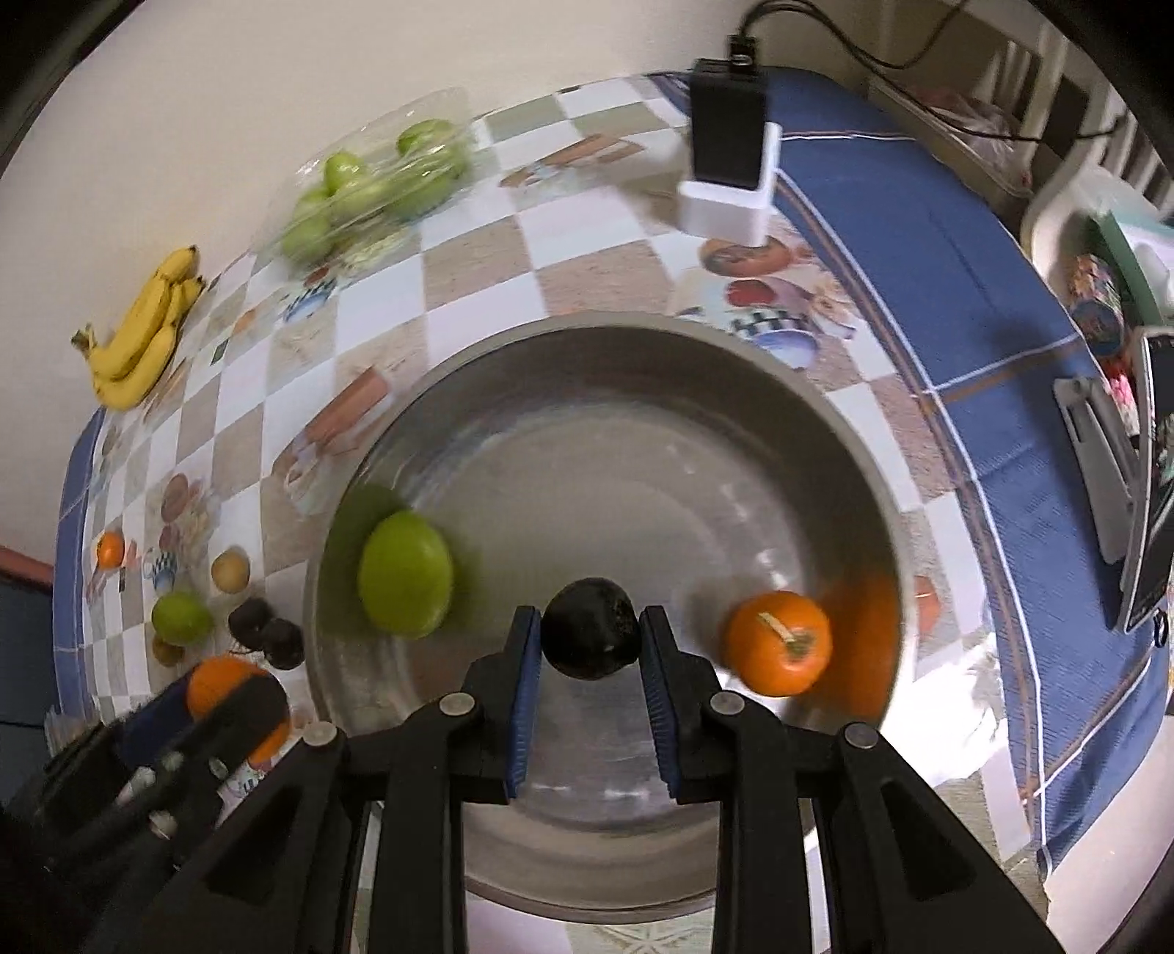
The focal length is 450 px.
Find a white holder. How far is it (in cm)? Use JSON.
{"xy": [724, 214], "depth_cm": 19.2}
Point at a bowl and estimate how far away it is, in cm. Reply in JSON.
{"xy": [783, 489], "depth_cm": 16.6}
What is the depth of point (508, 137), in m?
0.279
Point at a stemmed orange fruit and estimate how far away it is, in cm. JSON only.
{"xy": [777, 643], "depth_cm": 12.8}
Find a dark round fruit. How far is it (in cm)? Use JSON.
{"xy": [591, 638], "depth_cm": 10.9}
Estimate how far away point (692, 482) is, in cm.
17.9
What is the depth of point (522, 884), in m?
0.123
